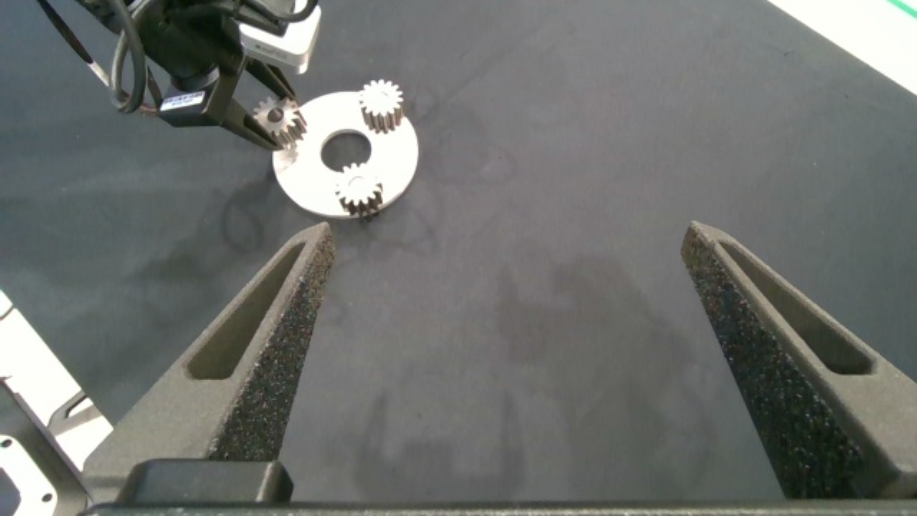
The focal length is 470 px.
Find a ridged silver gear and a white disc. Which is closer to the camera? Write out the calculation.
Ridged silver gear: at (358, 191), depth ≈ 40.7 cm
White disc: at (333, 113), depth ≈ 46.2 cm
Depths: 40.7 < 46.2
Closer to the camera: ridged silver gear
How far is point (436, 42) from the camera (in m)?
0.51
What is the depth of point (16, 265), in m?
0.40
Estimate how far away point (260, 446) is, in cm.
8.1
